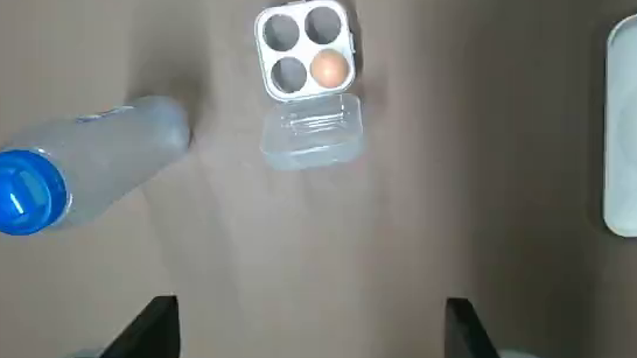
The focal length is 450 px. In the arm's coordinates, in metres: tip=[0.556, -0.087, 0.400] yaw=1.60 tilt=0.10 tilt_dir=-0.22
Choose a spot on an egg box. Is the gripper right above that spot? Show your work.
Egg box: at (315, 127)
Spot straight below the gripper: (342, 147)
Error right in the picture ≈ -0.032 m
Error up in the picture ≈ 0.007 m
Picture right, in the arm's axes = (cos(yaw), sin(yaw)) = (cos(1.60), sin(1.60)) = (-0.029, 1.000)
Picture up, in the arm's axes = (-sin(yaw), cos(yaw)) = (-1.000, -0.029)
Move = error right × picture right + error up × picture up = -0.032 × (-0.029, 1.000) + 0.007 × (-1.000, -0.029) = (-0.006, -0.032) m
Target = tip + move = (0.556, -0.087) + (-0.006, -0.032) = (0.550, -0.119) m
Length of the move = √((-0.006)² + (-0.032)²) = 0.033 m
Lined up (within 0.02 m)? 0.033 ≥ 0.02, so no
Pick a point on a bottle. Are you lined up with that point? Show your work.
Bottle: at (61, 172)
Spot straight below the gripper: (342, 147)
Error right in the picture ≈ -0.206 m
Error up in the picture ≈ 0.003 m
Picture right, in the arm's axes = (cos(yaw), sin(yaw)) = (cos(1.60), sin(1.60)) = (-0.029, 1.000)
Picture up, in the arm's axes = (-sin(yaw), cos(yaw)) = (-1.000, -0.029)
Move = error right × picture right + error up × picture up = -0.206 × (-0.029, 1.000) + 0.003 × (-1.000, -0.029) = (0.003, -0.206) m
Target = tip + move = (0.556, -0.087) + (0.003, -0.206) = (0.559, -0.293) m
Length of the move = √(0.003² + (-0.206)²) = 0.206 m
Lined up (within 0.02 m)? 0.206 ≥ 0.02, so no
